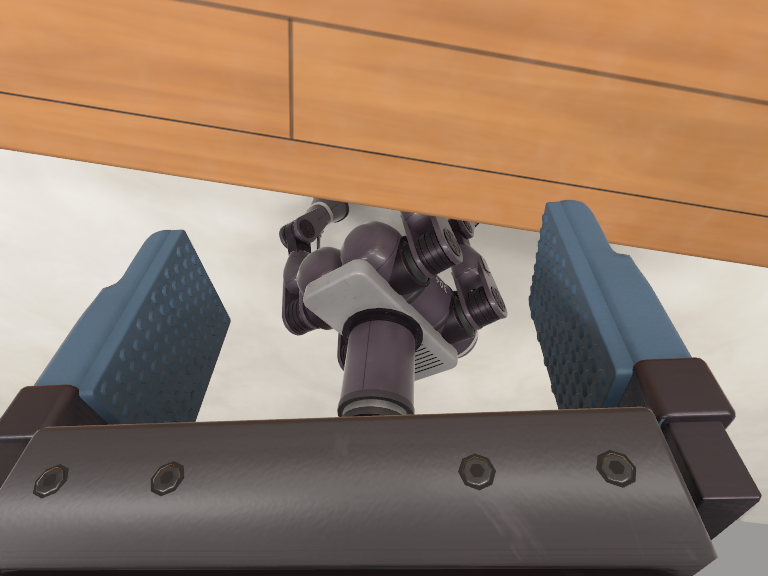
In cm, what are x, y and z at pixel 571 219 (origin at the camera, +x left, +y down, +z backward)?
(-4.4, -1.6, -10.6)

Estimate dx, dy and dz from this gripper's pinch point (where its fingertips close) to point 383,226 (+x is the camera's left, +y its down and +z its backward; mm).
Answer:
(-4, -133, -887)

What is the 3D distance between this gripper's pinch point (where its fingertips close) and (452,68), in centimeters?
40.8

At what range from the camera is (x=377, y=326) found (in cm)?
101.5

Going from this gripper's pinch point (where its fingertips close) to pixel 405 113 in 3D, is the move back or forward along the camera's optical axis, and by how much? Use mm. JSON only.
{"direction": "forward", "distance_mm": 373}

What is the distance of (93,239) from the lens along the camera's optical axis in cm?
176.2

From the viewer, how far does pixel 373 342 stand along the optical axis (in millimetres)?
986

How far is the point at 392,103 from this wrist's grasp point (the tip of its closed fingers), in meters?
0.416

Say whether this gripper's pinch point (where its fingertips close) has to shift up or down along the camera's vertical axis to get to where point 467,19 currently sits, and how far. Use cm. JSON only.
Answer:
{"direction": "up", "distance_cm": 25.2}

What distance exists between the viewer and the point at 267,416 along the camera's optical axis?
9.048 ft

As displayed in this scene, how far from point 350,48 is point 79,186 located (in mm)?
1527

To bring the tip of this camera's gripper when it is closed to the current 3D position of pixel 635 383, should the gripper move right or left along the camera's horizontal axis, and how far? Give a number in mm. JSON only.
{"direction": "right", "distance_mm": 47}

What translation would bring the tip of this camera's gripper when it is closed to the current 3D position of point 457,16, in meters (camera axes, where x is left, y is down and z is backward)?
(-0.075, -0.254, -0.300)

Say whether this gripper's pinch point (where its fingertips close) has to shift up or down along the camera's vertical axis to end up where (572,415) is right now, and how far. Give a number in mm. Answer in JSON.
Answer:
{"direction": "down", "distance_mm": 24}

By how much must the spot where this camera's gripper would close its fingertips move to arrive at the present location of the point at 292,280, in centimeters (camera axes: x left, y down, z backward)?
(23.9, -1.4, -107.2)

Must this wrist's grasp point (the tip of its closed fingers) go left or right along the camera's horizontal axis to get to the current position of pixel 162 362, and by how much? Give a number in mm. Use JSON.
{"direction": "left", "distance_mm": 49}

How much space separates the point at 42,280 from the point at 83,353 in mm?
2352

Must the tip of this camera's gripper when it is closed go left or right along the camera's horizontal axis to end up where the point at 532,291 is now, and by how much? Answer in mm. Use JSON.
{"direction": "right", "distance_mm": 48}

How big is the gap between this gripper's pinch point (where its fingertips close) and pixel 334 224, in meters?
1.523

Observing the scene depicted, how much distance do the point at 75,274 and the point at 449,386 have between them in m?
1.811
